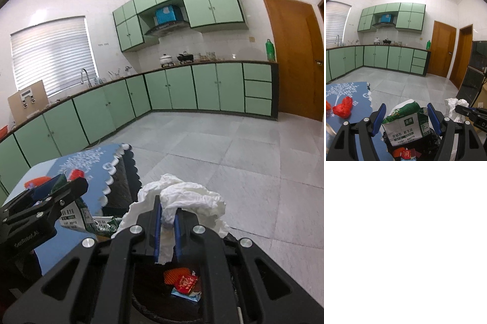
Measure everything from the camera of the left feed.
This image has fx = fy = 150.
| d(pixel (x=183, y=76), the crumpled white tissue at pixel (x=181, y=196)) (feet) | 7.4 |
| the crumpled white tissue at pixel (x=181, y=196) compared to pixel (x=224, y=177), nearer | crumpled white tissue at pixel (x=181, y=196) |
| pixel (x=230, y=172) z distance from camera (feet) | 3.3 |
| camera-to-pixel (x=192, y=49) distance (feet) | 6.6 |
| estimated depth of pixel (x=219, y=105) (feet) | 6.2 |
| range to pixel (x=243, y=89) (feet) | 5.1 |
